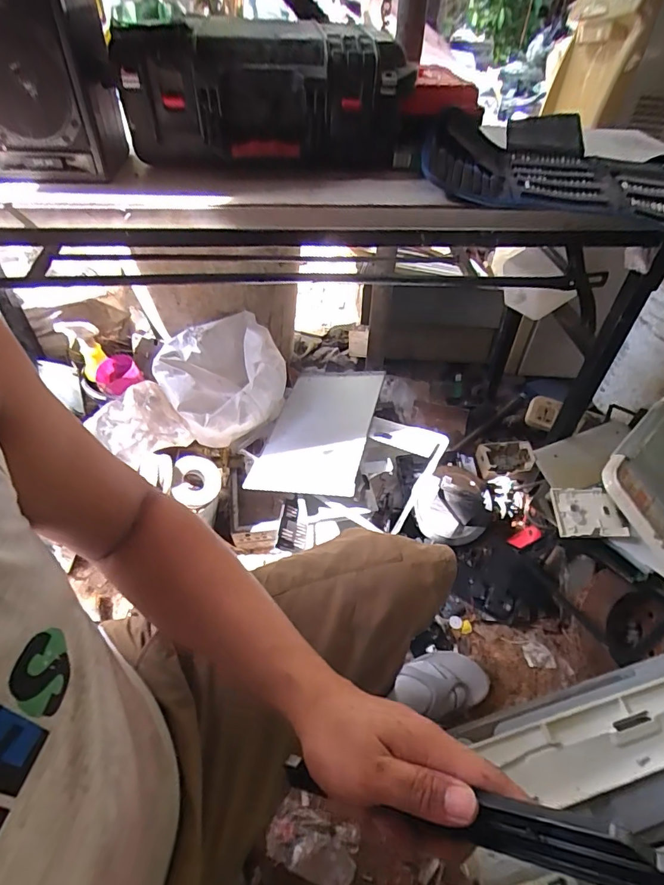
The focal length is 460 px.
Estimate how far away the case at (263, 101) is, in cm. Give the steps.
Endpoints: (115, 75), (416, 77)
Physical size ≈ 38.6 cm
Size in the image = √((416 - 115)² + (77 - 75)²) = 301 px
Depth = focal length × physical size / size in the image = 460 × 38.6 / 301 = 59.0 cm
